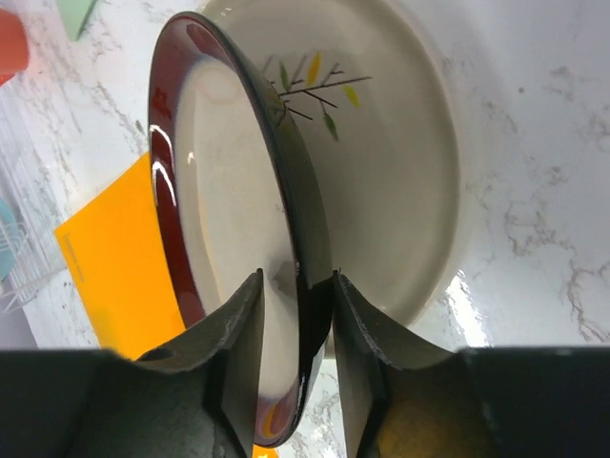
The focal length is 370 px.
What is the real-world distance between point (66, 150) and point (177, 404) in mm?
454

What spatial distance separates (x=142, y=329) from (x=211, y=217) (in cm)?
20.8

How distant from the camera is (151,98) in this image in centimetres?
22.5

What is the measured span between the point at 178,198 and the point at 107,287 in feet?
0.689

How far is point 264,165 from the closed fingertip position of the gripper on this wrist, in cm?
6.9

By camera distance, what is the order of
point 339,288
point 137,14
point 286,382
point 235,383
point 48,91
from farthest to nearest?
1. point 48,91
2. point 137,14
3. point 286,382
4. point 339,288
5. point 235,383

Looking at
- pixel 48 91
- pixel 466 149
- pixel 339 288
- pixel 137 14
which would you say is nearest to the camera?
pixel 339 288

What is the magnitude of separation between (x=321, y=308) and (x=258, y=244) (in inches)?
3.49

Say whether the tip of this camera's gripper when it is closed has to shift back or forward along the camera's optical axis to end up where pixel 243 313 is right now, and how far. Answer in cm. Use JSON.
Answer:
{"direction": "back", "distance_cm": 4.8}

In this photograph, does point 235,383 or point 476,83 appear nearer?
point 235,383

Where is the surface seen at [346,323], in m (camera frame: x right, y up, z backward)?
(0.011, -0.023, -0.093)

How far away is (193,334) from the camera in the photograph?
0.285 ft

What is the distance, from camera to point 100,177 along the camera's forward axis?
1.223 ft

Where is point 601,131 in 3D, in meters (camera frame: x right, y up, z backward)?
(0.099, 0.033, -0.122)

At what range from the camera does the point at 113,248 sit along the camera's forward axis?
37.4 centimetres

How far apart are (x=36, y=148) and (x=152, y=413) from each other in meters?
0.551

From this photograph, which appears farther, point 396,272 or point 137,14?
point 137,14

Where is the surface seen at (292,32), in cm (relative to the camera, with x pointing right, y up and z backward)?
(-0.6, 9.9, -18.6)

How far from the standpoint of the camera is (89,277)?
0.415 meters

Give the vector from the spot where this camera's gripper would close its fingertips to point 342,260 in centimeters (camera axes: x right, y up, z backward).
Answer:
(2.2, 0.5, -4.5)

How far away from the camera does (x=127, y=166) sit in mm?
331

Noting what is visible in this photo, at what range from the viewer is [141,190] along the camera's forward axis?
32.2cm

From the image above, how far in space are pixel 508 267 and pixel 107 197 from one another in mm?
349

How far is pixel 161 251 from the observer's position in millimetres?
326

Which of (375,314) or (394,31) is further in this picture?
(394,31)

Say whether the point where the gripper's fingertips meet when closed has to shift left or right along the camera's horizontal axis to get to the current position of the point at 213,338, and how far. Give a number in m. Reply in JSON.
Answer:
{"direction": "left", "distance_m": 0.018}

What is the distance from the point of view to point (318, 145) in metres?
0.185
